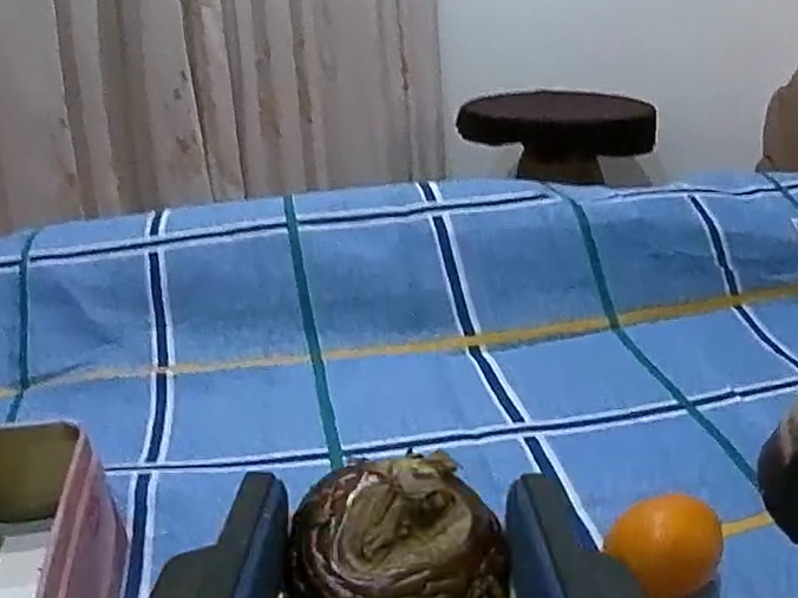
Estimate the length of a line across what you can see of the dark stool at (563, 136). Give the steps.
Real size ≈ 59.5 cm
Opposite edges: (456, 131), (656, 141)
Size in pixels = √((656 - 456)² + (141 - 131)²) = 200 px
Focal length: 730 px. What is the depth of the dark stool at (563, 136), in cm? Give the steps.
Distance from the camera = focal length × real size / size in pixels = 730 × 59.5 / 200 = 217.2 cm
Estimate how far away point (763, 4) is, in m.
2.131
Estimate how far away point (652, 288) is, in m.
0.376
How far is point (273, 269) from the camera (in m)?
0.376
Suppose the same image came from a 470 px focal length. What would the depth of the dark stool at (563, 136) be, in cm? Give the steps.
Distance from the camera = focal length × real size / size in pixels = 470 × 59.5 / 200 = 139.8 cm
